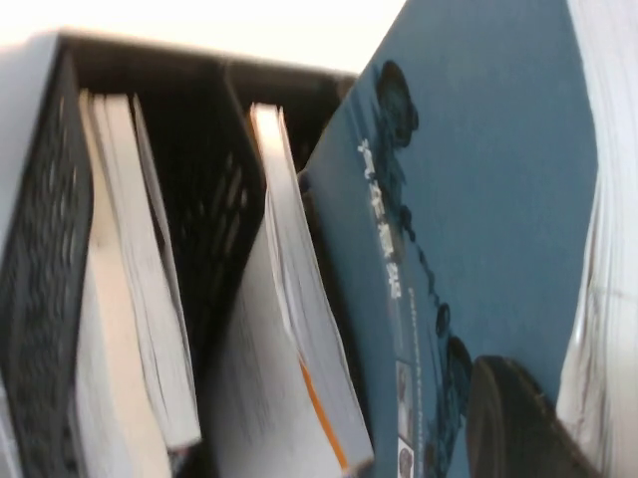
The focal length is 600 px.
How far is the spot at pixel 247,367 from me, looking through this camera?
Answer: Looks like 13.5in.
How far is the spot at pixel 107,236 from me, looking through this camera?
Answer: Looks like 10.9in.
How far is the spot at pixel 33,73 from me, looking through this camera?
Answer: Looks like 12.2in.
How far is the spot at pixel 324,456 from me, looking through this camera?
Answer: Looks like 10.5in.
